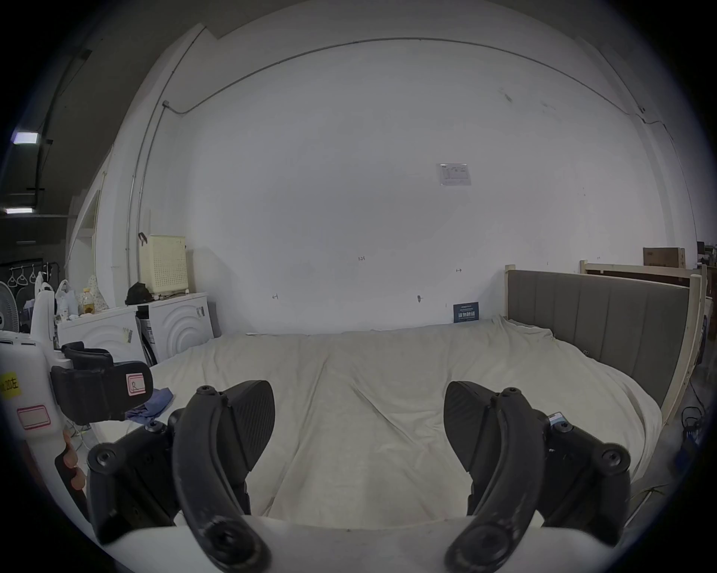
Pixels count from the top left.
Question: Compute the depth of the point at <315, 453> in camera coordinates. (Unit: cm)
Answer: 37.8

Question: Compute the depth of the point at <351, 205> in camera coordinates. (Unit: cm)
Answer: 130.9

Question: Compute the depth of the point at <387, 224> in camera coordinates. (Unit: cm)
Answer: 128.8

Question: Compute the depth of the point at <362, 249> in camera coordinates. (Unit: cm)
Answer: 132.6

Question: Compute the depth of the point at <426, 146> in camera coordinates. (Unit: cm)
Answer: 119.4

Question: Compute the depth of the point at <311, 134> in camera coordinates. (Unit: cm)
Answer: 129.7

